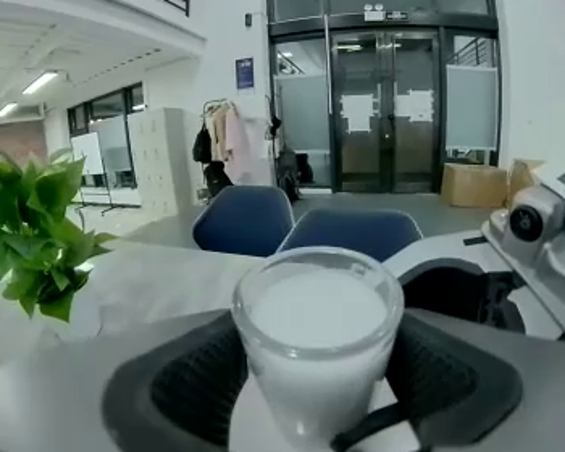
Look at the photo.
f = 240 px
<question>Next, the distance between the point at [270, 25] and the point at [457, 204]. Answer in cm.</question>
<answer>Close to 381.0cm.</answer>
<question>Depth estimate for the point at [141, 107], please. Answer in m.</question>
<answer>It's 4.235m away.</answer>
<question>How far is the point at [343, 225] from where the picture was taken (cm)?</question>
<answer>60.1cm.</answer>
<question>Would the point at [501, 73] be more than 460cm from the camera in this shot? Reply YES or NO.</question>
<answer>NO</answer>
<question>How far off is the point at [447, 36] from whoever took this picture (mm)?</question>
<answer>About 2332mm.</answer>
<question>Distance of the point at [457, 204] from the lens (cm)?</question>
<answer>Maybe 269.8cm.</answer>
